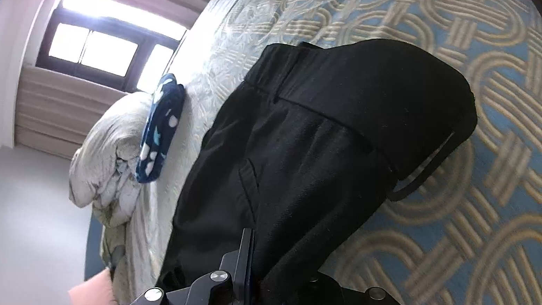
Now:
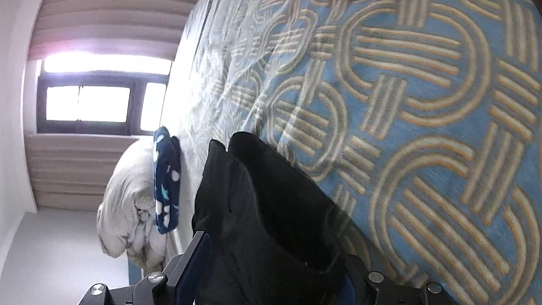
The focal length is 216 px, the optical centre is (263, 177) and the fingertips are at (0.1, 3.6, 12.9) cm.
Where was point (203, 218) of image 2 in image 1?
[229, 124]
